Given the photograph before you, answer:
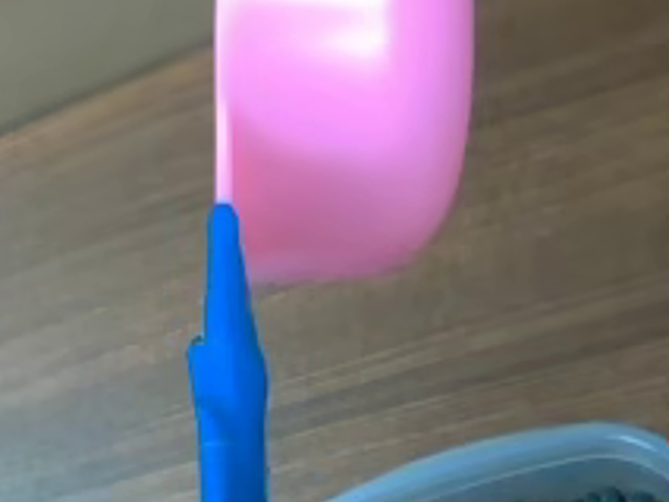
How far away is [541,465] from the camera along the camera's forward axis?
1.135 feet

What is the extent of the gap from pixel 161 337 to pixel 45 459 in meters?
0.082

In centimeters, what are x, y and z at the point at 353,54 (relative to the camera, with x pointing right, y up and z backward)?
(0.2, 2.4, -12.3)

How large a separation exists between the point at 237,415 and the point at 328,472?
1.201ft

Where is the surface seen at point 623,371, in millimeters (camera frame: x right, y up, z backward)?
(114, -48, -418)

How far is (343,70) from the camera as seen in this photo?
123 mm

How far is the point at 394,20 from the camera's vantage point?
0.123 m

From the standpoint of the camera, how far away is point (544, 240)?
1.484 feet

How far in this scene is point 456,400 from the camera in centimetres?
43.6

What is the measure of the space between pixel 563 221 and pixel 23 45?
11.89 inches

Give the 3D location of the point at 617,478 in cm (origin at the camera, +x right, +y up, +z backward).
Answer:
(9.3, -7.6, -35.2)

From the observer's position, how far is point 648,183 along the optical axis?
0.447 metres

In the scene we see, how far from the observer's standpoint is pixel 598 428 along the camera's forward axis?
33.4 cm

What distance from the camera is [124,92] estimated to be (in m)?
0.576

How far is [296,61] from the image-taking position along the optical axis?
0.402 feet

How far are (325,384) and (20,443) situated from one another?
162 millimetres
